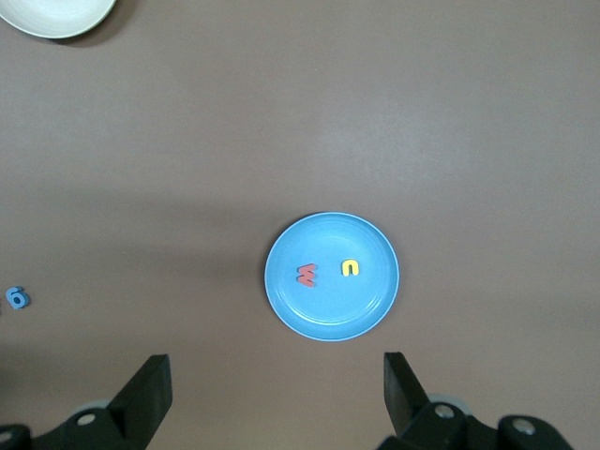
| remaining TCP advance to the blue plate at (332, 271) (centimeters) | 38.3 |
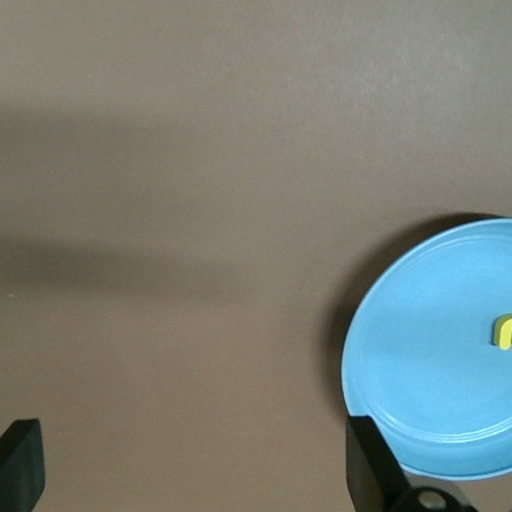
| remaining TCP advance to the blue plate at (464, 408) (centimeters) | 20.2 |
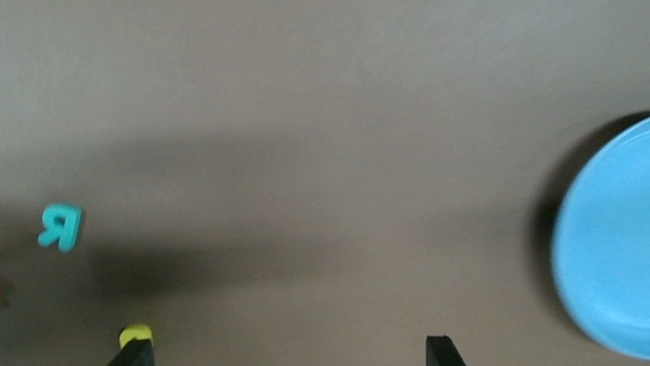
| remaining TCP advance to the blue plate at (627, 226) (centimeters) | 18.6 |
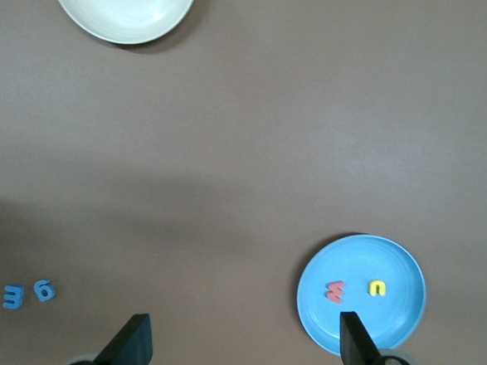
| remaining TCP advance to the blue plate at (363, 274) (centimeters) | 32.8 |
